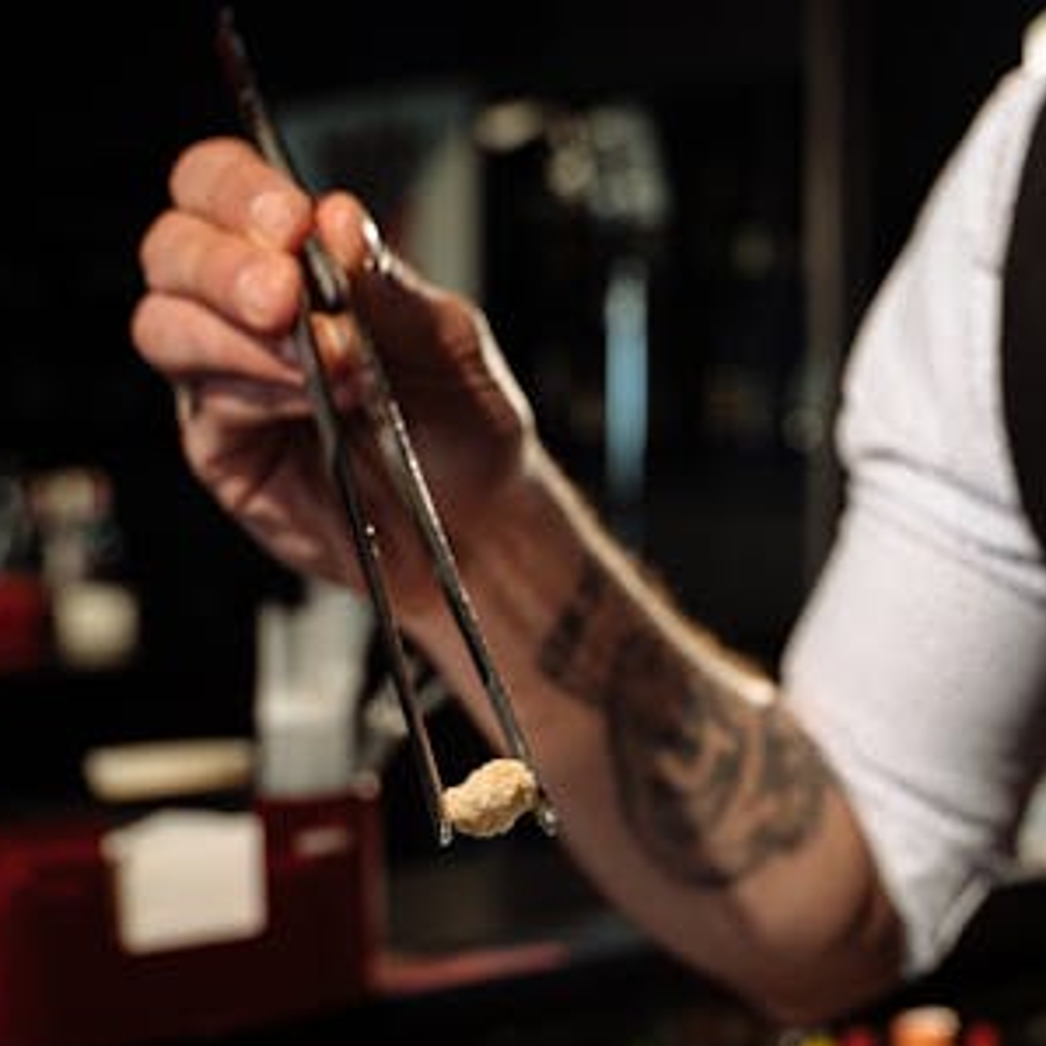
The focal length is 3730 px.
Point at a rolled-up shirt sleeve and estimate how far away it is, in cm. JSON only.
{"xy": [939, 564], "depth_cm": 111.4}
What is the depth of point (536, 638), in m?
1.053
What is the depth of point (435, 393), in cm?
98.0
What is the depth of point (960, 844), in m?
1.138
